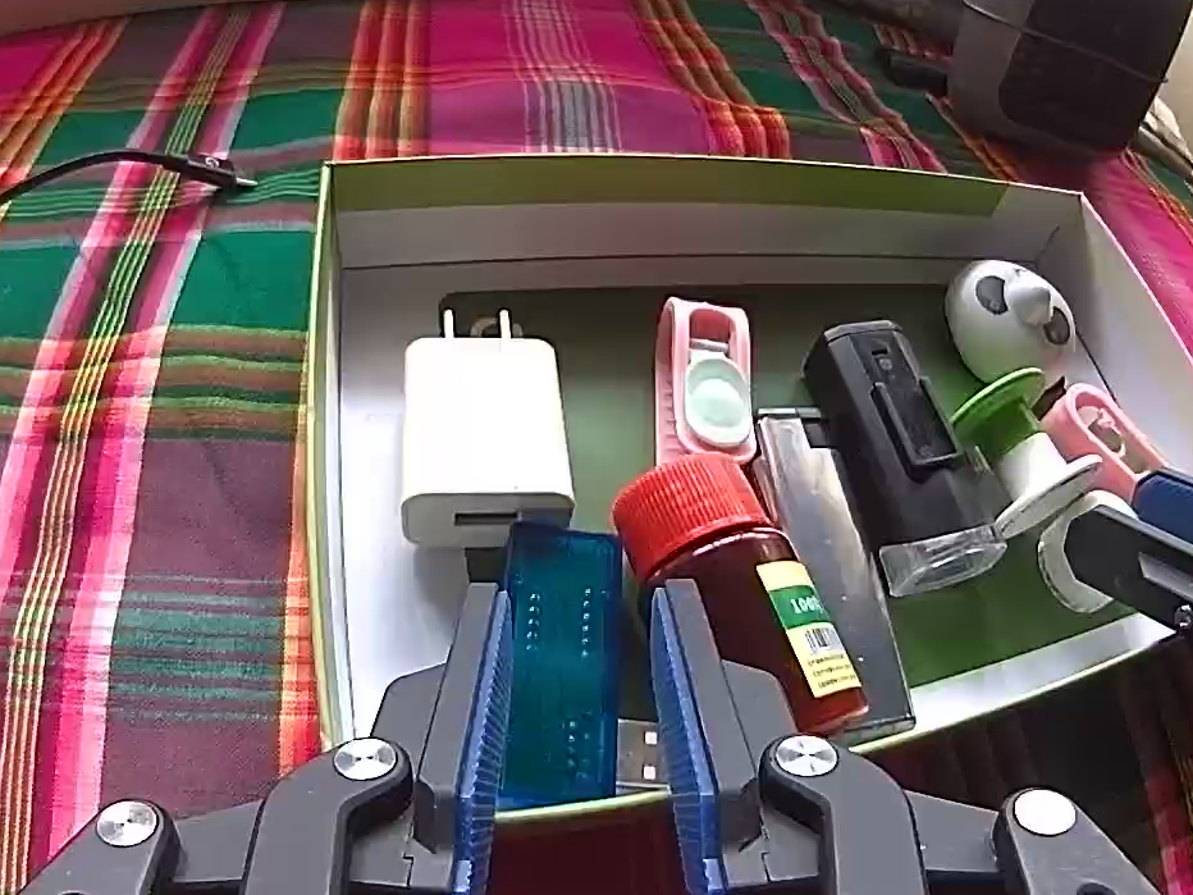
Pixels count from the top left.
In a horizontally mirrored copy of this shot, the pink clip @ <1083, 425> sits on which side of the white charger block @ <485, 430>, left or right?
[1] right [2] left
[2] left
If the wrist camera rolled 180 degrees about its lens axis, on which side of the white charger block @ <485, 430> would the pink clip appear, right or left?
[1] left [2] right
[1] left
